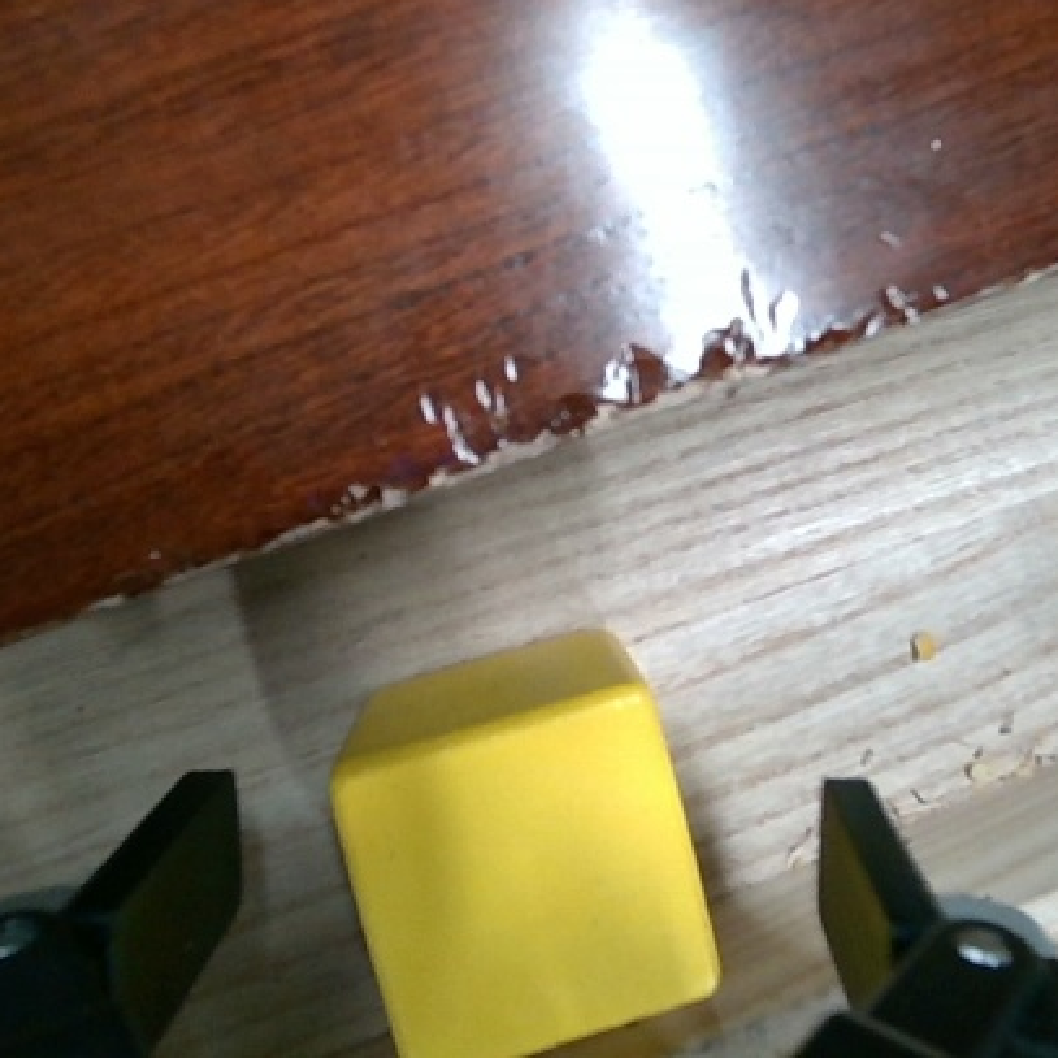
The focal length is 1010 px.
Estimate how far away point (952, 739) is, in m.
0.21
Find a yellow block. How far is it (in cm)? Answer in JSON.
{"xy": [508, 812], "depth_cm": 14.6}
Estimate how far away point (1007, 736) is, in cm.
20.7
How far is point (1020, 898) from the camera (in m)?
0.17
